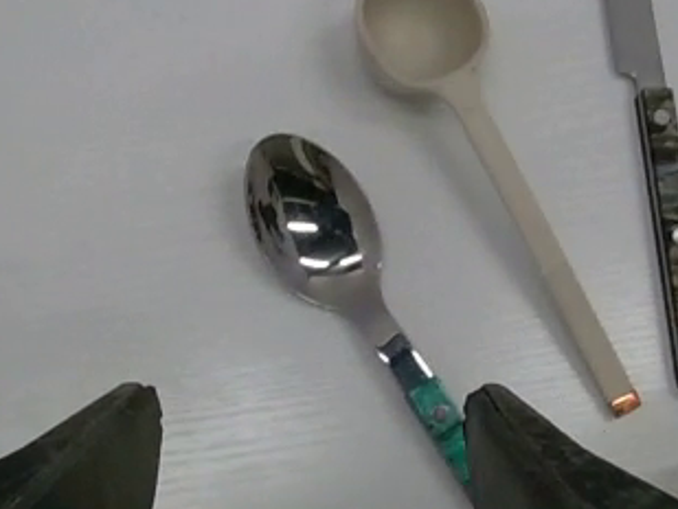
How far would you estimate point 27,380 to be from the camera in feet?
0.964

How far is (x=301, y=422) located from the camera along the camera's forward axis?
11.58 inches

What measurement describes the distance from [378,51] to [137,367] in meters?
0.141

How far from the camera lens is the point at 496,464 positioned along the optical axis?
0.400 ft

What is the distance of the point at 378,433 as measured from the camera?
11.58 inches

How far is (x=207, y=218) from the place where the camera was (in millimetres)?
312

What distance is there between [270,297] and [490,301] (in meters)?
0.079

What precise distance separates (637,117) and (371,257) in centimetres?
12.1

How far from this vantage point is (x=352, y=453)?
29.2 cm

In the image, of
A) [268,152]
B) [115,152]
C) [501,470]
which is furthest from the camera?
[115,152]

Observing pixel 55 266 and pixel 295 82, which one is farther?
pixel 295 82

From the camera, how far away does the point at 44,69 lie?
1.065 feet

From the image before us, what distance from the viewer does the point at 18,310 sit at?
0.300 meters

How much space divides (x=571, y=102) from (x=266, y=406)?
0.534ft

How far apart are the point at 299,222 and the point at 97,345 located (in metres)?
0.083

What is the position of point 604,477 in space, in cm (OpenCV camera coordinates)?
(3.1, 2.6, 9.7)

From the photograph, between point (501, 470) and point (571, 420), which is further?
point (571, 420)

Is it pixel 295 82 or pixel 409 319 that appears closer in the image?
pixel 409 319

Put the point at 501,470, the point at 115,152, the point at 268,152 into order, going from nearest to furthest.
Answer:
the point at 501,470, the point at 268,152, the point at 115,152

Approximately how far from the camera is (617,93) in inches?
13.07

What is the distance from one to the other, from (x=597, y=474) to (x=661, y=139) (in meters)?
0.252

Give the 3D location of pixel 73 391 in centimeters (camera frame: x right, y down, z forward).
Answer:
(-9.1, 4.7, 29.4)

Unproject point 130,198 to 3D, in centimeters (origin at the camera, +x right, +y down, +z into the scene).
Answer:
(-7.5, -2.0, 31.3)
